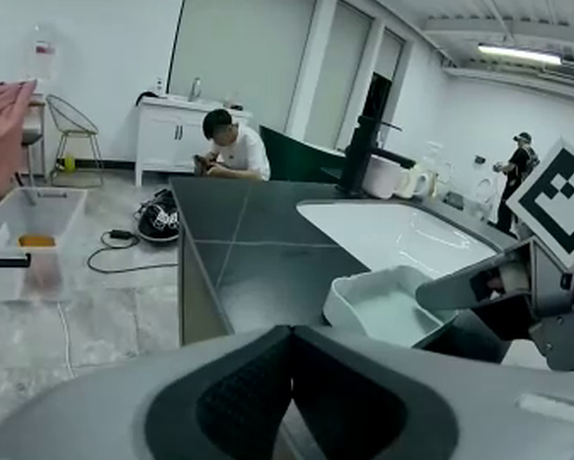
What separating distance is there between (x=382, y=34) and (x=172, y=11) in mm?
2906

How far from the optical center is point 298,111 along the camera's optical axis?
305.8 centimetres

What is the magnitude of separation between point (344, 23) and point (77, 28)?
3198mm

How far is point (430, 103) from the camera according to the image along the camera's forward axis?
413.2 centimetres

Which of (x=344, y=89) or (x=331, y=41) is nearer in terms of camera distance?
(x=331, y=41)

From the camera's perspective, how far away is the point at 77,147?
2.017 m

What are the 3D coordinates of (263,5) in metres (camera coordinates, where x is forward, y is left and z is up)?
(2.286, 0.280, 2.533)

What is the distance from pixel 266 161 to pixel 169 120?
3.118 feet

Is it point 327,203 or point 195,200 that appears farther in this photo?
point 327,203

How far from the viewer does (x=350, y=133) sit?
11.917 feet

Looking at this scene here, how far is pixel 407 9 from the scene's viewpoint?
276.8 cm

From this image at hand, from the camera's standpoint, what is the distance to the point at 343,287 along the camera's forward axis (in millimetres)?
221

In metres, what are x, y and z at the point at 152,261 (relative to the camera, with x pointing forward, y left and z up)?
(1.324, 0.736, -0.183)

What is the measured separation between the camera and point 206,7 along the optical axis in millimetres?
2043

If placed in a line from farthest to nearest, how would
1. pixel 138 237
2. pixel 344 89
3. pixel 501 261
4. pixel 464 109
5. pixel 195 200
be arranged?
pixel 464 109
pixel 344 89
pixel 138 237
pixel 195 200
pixel 501 261

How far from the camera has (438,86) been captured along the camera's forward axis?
13.345 ft

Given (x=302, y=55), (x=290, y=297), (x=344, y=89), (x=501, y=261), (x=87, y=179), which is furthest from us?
(x=344, y=89)

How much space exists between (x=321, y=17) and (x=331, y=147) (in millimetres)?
1823

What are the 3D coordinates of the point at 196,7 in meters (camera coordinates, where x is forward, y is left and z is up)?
(1.998, 0.944, 2.260)

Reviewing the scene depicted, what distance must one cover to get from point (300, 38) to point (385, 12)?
1518 millimetres

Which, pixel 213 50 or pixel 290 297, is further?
pixel 213 50

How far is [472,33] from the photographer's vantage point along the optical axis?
247.5 cm

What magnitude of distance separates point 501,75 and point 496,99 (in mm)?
503
